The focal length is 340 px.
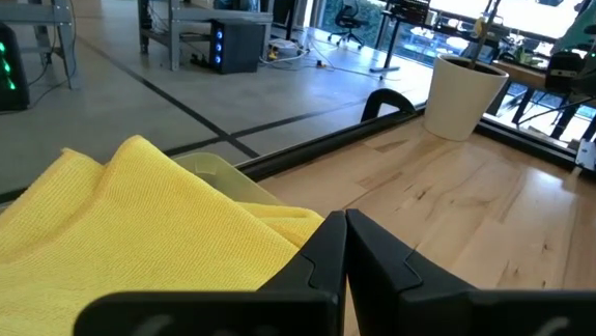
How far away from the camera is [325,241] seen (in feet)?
0.27

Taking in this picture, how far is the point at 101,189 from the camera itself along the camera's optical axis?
220 millimetres

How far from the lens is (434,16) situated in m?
3.98

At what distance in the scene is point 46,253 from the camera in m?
0.19

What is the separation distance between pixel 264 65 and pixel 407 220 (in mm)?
3889

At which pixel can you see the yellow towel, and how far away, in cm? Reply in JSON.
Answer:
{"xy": [133, 220], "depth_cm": 20.6}

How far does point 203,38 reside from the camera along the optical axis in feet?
11.46

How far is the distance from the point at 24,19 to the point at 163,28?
4.406 feet

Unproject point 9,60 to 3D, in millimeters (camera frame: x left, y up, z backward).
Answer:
(1722, 643, -2061)

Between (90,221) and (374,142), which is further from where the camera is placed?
(374,142)

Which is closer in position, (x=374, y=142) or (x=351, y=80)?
(x=374, y=142)

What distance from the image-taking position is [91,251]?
0.635ft

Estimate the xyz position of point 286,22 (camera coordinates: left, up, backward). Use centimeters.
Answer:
(15.4, 204.5, -469.9)

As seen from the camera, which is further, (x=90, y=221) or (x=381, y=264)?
(x=90, y=221)

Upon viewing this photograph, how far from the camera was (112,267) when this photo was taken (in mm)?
189

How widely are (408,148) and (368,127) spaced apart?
0.08 metres

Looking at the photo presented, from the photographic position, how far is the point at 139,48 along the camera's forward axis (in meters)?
3.71

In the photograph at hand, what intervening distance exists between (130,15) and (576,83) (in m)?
5.63
